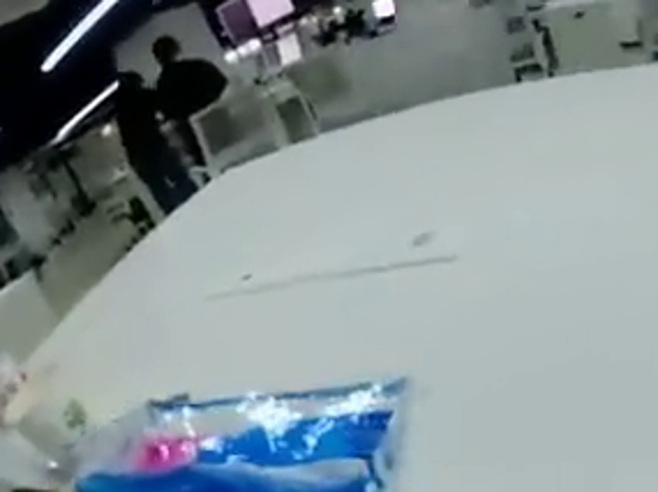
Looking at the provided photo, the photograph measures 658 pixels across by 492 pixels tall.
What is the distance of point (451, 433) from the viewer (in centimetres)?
22.6

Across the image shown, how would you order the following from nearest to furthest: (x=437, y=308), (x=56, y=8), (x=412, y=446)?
1. (x=412, y=446)
2. (x=437, y=308)
3. (x=56, y=8)

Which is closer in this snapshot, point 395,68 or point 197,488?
point 197,488

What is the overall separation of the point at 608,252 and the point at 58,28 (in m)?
5.428

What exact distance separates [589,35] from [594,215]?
2.709m

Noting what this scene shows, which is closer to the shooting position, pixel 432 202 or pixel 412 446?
pixel 412 446

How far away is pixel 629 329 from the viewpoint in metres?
0.229

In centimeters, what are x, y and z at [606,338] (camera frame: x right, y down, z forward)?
(15.2, 4.5, 23.2)

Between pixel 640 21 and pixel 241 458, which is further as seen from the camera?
pixel 640 21

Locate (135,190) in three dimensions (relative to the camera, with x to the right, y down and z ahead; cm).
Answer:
(-191.8, -62.2, 455.1)

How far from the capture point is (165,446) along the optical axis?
6.64 inches

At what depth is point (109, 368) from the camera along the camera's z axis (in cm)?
50.1

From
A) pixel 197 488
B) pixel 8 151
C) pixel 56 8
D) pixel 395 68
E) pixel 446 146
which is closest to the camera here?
pixel 197 488

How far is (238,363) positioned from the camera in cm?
37.8

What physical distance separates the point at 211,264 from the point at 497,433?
485 mm

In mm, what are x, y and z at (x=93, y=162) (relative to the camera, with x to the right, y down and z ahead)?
(-2670, -1066, 5040)

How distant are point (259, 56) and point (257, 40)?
0.473 ft

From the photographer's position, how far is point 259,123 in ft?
9.867

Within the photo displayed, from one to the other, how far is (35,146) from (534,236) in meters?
5.655

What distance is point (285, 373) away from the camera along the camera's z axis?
340 millimetres

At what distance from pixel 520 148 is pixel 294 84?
3.438 metres

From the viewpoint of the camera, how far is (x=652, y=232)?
0.295m

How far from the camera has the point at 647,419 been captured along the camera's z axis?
176 mm
